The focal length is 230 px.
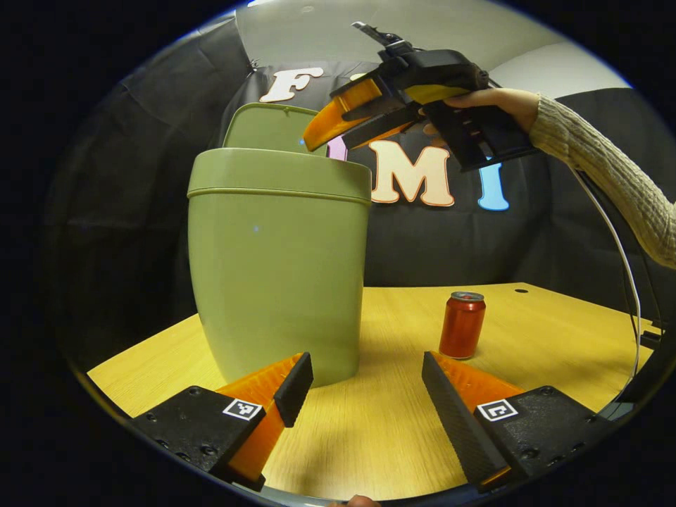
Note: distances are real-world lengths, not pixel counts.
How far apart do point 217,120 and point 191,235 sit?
90.1 centimetres

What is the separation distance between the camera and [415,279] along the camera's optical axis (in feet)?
2.514

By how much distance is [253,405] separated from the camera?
2.65 inches

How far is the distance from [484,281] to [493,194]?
1.335 feet

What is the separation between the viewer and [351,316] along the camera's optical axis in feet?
0.746

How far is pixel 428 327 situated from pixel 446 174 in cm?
66.1

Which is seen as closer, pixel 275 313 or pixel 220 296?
pixel 220 296

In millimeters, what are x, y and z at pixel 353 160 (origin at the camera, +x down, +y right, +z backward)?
(-379, 44, -734)

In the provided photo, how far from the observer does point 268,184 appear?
0.175 meters

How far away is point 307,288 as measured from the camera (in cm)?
20.3

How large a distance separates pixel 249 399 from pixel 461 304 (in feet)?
0.893

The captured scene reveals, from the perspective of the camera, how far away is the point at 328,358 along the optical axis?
0.222 metres

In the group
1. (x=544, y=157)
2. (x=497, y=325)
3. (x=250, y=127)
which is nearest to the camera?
(x=250, y=127)

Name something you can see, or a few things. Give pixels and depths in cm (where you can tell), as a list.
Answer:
- wooden table (540,330): 28.5 cm
- knit sleeve (624,183)
- green desktop bin (277,267): 18.9 cm
- black cloth wall (152,176)
- red pop can (461,325): 25.0 cm
- white cable (626,255)

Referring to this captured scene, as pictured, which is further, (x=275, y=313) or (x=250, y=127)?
(x=250, y=127)

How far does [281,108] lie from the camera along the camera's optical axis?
310mm

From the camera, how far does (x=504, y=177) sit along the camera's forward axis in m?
0.695

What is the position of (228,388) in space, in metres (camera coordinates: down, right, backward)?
(0.077, -0.060, -0.085)
